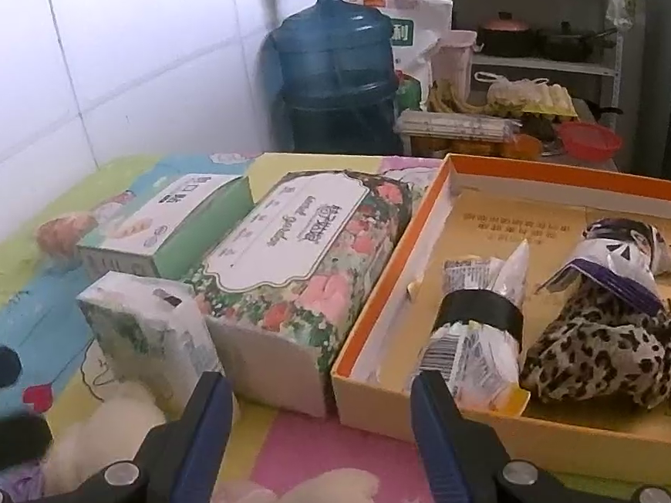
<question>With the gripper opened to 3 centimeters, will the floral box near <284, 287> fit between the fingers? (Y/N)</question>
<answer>N</answer>
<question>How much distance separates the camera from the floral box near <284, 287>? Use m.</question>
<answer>0.200 meters</answer>
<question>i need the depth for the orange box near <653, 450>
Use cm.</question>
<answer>13.4 centimeters</answer>
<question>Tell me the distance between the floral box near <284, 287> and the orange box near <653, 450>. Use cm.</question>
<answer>16.5 centimeters</answer>
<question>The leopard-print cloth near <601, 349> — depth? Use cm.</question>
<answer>16.7 centimeters</answer>
